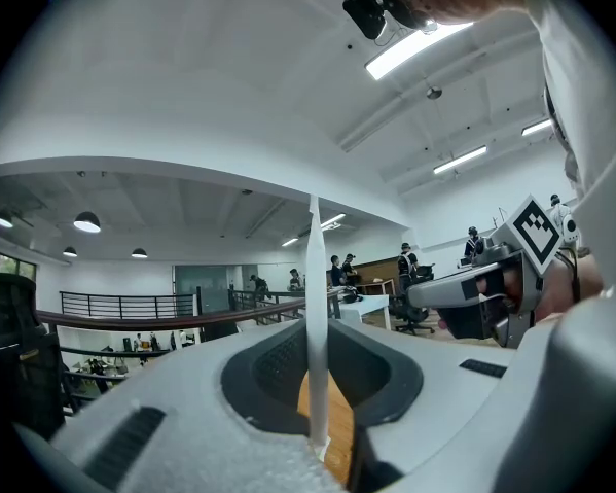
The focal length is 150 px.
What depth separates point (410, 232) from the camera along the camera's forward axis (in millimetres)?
4533

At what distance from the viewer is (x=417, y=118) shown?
2132 mm

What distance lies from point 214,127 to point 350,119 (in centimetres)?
237.3

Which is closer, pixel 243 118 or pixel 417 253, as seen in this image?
pixel 243 118

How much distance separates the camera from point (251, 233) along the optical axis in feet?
23.013

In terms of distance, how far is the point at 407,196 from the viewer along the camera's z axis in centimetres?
459.6

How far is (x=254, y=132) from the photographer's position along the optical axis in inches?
65.59

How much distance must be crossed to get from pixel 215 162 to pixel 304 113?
1.961 meters

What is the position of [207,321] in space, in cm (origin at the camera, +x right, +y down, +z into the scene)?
(-78.6, 58.3, 103.2)

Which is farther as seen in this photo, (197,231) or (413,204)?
(197,231)

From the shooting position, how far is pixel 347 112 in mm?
2229

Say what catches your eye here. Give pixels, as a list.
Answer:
- straw [316, 321]

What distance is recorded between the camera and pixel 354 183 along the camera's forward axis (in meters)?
2.831

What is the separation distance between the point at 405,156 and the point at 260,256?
7274 millimetres

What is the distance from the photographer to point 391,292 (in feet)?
16.914

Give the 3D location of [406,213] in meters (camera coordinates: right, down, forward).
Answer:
(3.340, -1.116, 4.623)

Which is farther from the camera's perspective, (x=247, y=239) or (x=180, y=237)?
(x=247, y=239)

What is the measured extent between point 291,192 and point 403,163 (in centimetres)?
364.1
